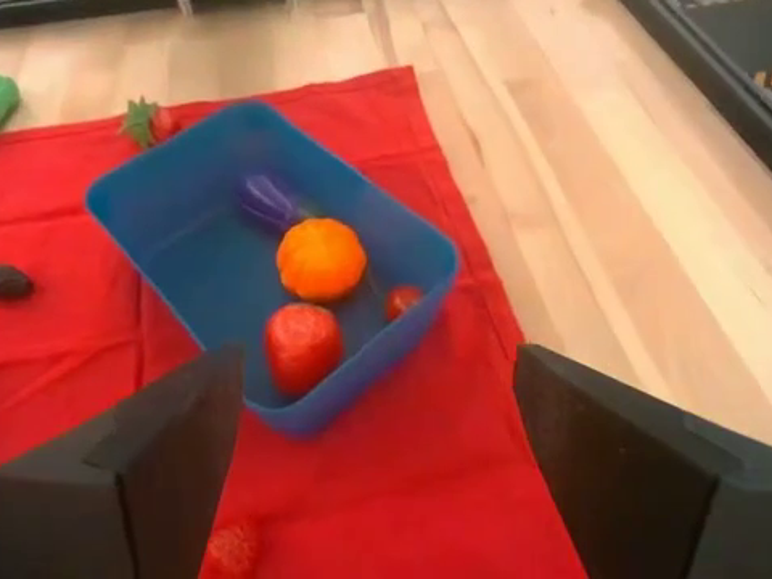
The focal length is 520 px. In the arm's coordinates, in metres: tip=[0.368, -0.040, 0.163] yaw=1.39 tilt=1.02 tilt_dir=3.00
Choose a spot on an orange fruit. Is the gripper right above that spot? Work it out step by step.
Orange fruit: at (322, 256)
Going straight down, the gripper lands at: (380, 551)
Offset right in the image ≈ -0.026 m
Offset up in the image ≈ 0.149 m
Image right, in the arm's axes = (cos(yaw), sin(yaw)) = (cos(1.39), sin(1.39)) = (0.180, 0.984)
Image up, in the arm's axes = (-sin(yaw), cos(yaw)) = (-0.984, 0.180)
Move = offset right × image right + offset up × image up = -0.026 × (0.180, 0.984) + 0.149 × (-0.984, 0.180) = (-0.151, 0.001) m
New position = tip + move = (0.368, -0.040) + (-0.151, 0.001) = (0.217, -0.039) m
Length of the move = √((-0.151)² + 0.001²) = 0.151 m
Lined up (within 0.02 m)? 0.151 ≥ 0.02, so no
